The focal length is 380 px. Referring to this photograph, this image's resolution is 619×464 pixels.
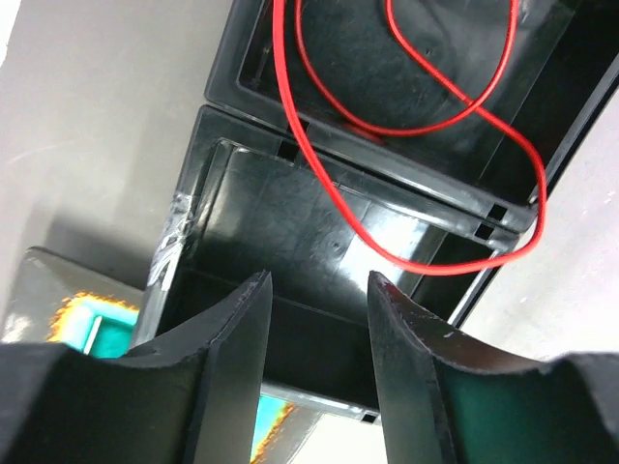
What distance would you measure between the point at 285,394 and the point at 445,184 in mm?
126

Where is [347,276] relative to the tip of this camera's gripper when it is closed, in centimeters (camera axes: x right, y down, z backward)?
(2.1, 1.0, -10.2)

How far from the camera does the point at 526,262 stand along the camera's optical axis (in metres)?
0.258

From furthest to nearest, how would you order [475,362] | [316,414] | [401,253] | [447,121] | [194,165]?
[316,414], [401,253], [447,121], [194,165], [475,362]

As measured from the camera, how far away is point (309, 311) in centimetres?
25.6

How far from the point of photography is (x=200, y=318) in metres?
0.097

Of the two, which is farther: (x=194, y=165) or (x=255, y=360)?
(x=194, y=165)

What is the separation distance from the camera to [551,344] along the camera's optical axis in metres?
0.287

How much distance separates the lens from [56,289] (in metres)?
0.219

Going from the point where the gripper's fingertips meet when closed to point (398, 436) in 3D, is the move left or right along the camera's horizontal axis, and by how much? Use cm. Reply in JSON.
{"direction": "right", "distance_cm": 1.9}

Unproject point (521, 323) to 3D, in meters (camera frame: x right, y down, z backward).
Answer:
(0.154, 0.067, -0.277)

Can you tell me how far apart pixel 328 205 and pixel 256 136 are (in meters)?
0.099

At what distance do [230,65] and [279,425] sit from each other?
0.251 metres

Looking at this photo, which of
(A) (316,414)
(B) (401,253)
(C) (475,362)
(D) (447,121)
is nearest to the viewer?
(C) (475,362)

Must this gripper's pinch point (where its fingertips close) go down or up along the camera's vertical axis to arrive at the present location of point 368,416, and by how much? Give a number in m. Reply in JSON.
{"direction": "down", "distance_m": 0.077}

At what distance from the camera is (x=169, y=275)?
0.157 m

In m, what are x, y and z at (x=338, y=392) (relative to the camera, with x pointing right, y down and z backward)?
(0.013, 0.085, -0.199)

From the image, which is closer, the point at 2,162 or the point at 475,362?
the point at 475,362

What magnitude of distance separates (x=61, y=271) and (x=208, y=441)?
0.184 meters

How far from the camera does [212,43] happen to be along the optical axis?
19.5 centimetres

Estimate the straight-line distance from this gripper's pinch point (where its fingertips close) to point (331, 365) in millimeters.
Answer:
89

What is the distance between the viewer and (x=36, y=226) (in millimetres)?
226

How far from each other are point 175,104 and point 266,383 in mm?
155

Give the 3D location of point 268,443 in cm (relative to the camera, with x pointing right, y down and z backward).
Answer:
(-3.5, 16.0, -28.5)

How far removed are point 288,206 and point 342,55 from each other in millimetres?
89

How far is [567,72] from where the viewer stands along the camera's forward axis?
194 millimetres

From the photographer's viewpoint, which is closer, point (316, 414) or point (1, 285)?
point (1, 285)
